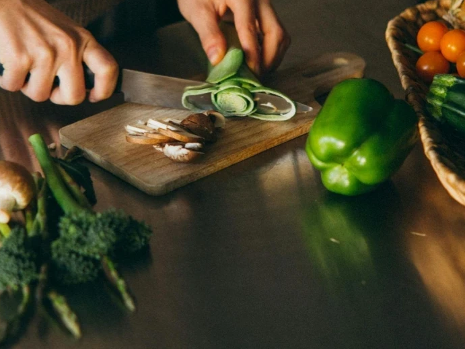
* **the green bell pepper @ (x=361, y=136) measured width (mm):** 78
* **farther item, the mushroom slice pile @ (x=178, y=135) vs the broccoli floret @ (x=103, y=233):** mushroom slice pile
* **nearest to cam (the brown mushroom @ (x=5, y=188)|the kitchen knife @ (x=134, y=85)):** brown mushroom
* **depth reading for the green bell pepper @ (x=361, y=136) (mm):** 819
